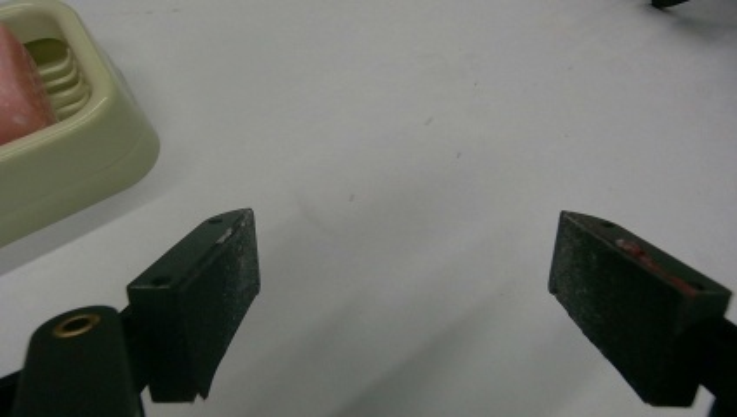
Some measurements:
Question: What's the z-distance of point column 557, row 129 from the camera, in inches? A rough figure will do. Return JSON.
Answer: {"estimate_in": 7}

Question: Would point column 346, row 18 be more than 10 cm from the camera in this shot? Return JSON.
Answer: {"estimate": true}

